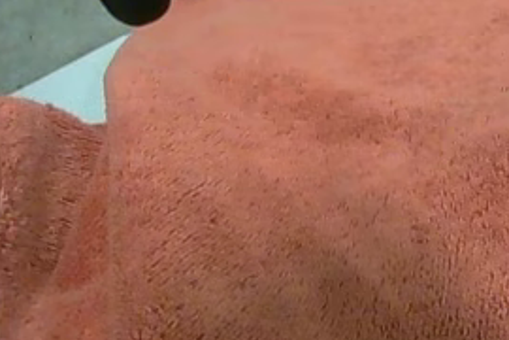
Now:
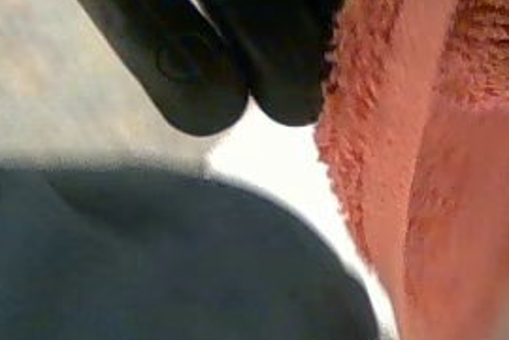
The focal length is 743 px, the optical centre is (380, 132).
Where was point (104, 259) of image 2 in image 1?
out of view
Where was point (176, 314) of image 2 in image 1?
out of view
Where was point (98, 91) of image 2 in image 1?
out of view
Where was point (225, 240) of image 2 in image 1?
out of view
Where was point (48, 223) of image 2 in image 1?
out of view
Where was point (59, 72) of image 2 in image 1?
out of view
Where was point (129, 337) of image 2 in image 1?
out of view
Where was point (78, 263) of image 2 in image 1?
out of view
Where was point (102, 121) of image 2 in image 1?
out of view
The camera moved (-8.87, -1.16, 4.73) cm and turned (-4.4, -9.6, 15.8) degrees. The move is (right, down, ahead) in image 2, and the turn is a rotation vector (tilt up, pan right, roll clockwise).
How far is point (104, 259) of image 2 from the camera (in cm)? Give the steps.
Same point in image 1: out of view, so can't triangulate
Depth: about 19.7 cm
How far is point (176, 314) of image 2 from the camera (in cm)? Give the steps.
Same point in image 1: out of view, so can't triangulate
Depth: about 19.7 cm
